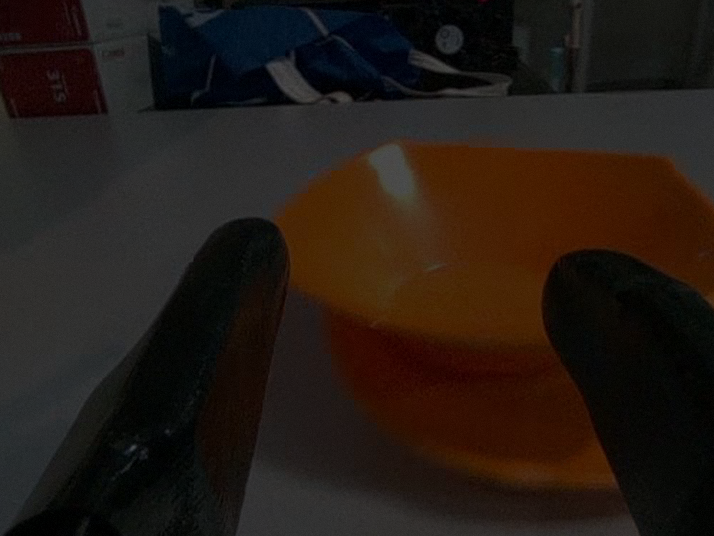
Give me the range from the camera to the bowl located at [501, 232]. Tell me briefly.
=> Around 292 millimeters.
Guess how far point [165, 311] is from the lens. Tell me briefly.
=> 73 millimeters or so.
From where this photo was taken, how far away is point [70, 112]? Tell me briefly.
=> It's roughly 795 millimeters from the lens.
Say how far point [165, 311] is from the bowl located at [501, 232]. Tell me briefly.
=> It comes to 240 millimeters.
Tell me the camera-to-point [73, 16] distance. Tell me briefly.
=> Roughly 739 millimeters.
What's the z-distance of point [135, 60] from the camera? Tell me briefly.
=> Its depth is about 842 millimeters.
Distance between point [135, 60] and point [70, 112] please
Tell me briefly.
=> Roughly 121 millimeters in a straight line.
